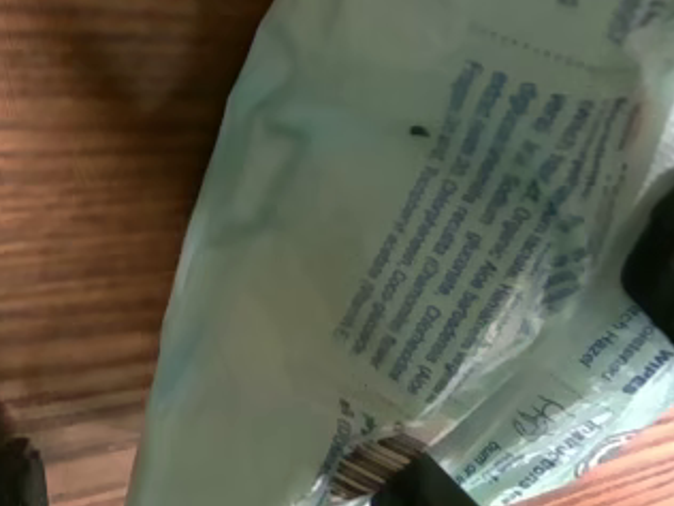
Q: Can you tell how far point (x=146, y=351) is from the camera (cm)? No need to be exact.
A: around 10 centimeters
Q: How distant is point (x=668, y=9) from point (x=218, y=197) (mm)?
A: around 49 millimeters
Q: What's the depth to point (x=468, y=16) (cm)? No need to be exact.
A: around 7 centimeters
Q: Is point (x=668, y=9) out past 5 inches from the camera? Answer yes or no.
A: no
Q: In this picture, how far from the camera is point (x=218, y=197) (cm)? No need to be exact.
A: around 8 centimeters
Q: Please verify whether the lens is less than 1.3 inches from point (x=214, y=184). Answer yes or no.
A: no
